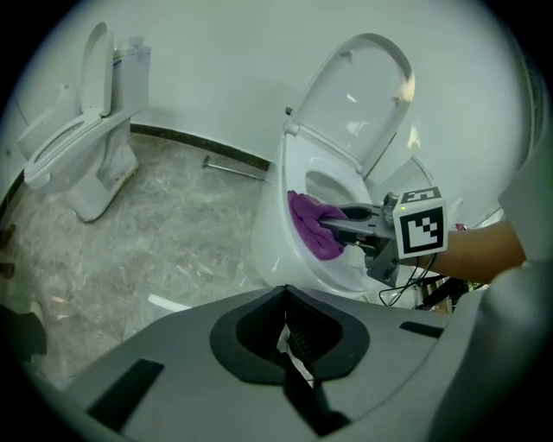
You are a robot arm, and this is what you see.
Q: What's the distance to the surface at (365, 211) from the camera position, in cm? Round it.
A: I'd estimate 21 cm.
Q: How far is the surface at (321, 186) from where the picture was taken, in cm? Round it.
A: Depth: 50 cm.
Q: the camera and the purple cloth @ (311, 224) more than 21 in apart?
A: nope
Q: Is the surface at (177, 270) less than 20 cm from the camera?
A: nope
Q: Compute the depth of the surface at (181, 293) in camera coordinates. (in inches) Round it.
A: 17 in from the camera.
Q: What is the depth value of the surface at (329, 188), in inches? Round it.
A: Estimated at 20 in.
